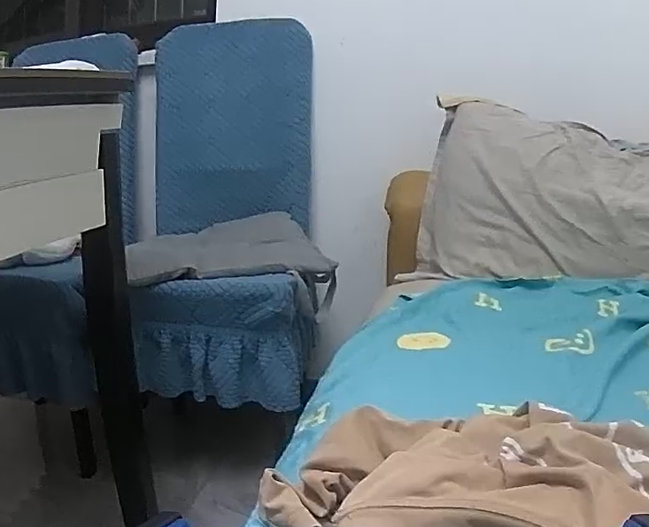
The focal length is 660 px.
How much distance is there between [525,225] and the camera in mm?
1195

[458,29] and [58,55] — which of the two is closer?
[458,29]

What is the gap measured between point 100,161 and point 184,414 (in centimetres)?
90.4

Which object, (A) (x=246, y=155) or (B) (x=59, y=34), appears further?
(B) (x=59, y=34)

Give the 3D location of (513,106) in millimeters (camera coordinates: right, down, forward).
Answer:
(402, -352, 1378)

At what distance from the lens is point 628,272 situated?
113.9cm

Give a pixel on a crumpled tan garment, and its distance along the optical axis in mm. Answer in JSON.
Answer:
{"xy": [490, 507], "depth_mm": 412}

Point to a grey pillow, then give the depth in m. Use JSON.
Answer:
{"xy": [597, 214], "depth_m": 1.162}

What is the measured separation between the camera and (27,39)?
1.745m

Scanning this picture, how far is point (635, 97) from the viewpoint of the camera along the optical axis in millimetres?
1302

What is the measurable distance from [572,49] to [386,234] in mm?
597

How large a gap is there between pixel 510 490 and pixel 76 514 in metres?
1.035

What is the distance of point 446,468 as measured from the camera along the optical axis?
1.580ft

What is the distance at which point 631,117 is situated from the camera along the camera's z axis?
1.312 meters

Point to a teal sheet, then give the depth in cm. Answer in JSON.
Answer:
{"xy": [579, 356], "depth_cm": 83.4}

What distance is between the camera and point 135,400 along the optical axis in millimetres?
977

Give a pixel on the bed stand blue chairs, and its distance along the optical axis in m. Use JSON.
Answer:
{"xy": [235, 120], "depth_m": 1.503}

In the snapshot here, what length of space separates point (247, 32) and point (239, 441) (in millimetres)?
938

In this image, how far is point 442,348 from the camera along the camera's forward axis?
0.892m

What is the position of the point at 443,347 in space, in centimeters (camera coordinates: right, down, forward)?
(16.3, 11.5, 89.2)

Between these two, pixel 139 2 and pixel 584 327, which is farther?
pixel 139 2
